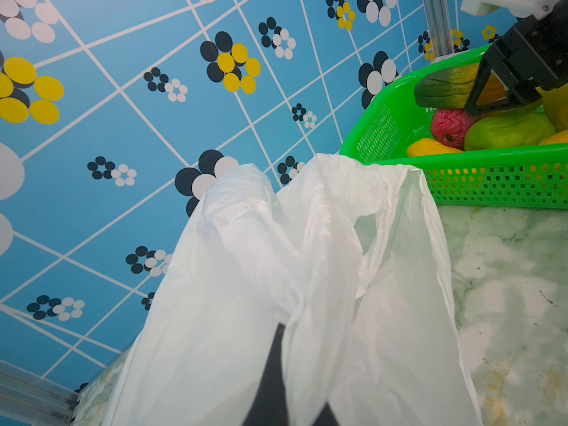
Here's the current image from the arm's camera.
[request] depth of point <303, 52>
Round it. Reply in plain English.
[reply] The camera is separated from point <303, 52> by 0.51m.
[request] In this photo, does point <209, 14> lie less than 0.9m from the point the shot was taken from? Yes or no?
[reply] Yes.
